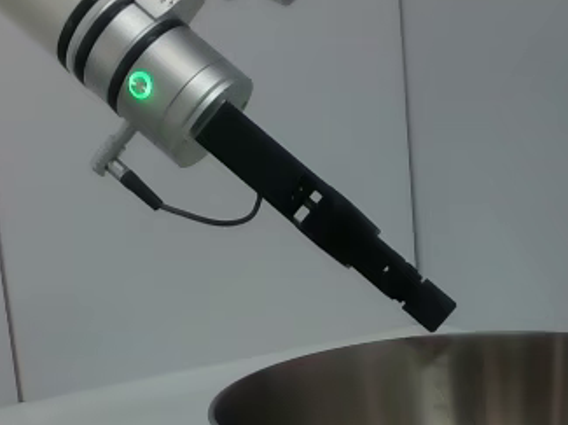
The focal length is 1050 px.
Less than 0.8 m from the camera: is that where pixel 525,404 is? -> Yes.
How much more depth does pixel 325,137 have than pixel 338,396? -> The gap is 0.457 m.
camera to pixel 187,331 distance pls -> Estimated at 0.951 m.
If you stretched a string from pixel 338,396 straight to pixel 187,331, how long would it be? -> The distance is about 0.424 m.
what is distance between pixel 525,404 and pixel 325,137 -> 0.502 m or so.
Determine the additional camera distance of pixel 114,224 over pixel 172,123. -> Close to 0.402 m.
